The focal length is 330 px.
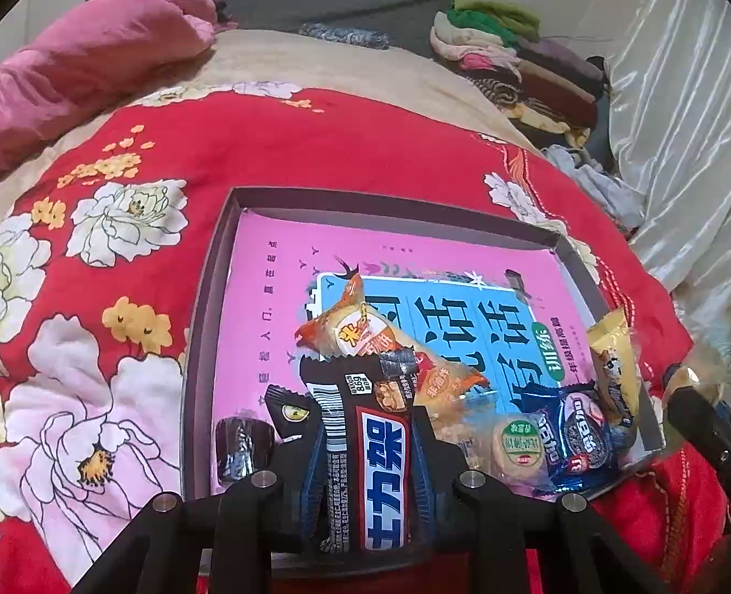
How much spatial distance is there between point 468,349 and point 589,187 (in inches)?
54.17

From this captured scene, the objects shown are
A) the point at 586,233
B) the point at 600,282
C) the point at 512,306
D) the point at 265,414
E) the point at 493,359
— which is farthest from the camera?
the point at 586,233

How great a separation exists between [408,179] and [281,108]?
213 mm

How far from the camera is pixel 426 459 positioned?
0.275 feet

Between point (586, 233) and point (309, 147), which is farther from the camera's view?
point (586, 233)

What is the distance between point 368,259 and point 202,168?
0.178m

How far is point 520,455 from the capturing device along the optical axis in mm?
141

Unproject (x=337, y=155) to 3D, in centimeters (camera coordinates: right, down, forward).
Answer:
(-3.1, -15.3, 33.8)

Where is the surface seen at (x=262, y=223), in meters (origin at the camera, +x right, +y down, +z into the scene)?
(-0.073, -0.053, 0.227)

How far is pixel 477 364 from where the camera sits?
7.89 inches

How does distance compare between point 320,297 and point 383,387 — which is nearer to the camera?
point 383,387

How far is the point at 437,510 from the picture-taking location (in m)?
0.066

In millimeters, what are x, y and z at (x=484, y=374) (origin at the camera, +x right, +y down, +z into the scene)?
(75, 47, 197)

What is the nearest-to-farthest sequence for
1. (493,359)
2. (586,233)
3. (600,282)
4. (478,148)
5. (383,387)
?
(383,387), (493,359), (600,282), (586,233), (478,148)

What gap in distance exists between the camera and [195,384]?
5.26 inches

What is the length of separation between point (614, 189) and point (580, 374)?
1338mm

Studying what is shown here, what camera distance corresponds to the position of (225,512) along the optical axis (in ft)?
0.199

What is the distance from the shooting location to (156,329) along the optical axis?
0.153m

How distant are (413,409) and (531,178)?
1.639 ft

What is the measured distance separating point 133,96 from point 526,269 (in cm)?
72.2

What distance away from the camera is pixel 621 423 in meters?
0.155

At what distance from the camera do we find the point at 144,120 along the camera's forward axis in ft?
1.018

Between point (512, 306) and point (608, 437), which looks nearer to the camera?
point (608, 437)
